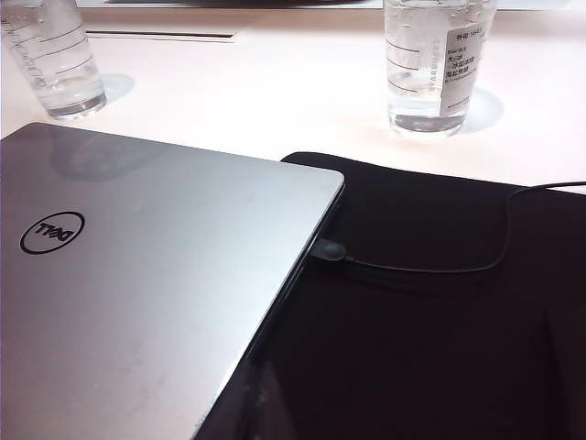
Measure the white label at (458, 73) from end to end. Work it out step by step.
True size ≈ 7.1 cm
Endpoints: (450, 115), (468, 26)
Size in pixels = √((468 − 450)² + (115 − 26)²) = 91 px
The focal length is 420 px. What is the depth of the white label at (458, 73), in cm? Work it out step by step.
Depth = focal length × true size / size in pixels = 420 × 7.1 / 91 = 32.8 cm
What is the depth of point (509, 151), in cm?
33.0
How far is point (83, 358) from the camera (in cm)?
19.7
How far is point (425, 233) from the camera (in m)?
0.26
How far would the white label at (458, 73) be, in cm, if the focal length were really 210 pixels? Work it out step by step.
Depth = focal length × true size / size in pixels = 210 × 7.1 / 91 = 16.4 cm
